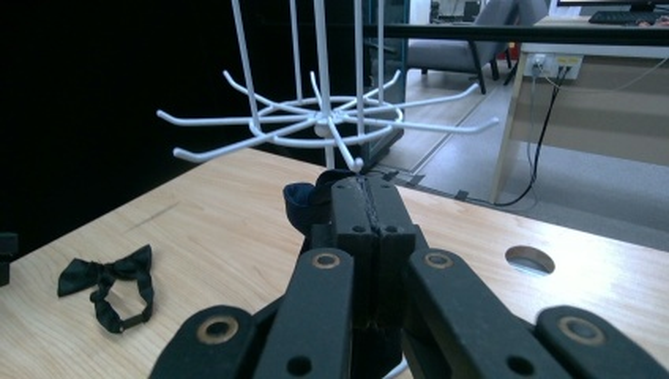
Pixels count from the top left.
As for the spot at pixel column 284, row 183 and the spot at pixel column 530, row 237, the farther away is the spot at pixel column 284, row 183.
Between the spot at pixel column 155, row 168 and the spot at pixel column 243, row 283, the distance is 104 centimetres.
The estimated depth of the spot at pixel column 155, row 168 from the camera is 124 centimetres.
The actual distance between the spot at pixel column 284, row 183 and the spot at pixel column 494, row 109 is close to 260 centimetres.
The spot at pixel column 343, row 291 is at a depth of 6 centimetres.
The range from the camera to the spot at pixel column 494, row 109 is 269 centimetres.
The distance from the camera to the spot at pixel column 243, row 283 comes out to 38 centimetres.
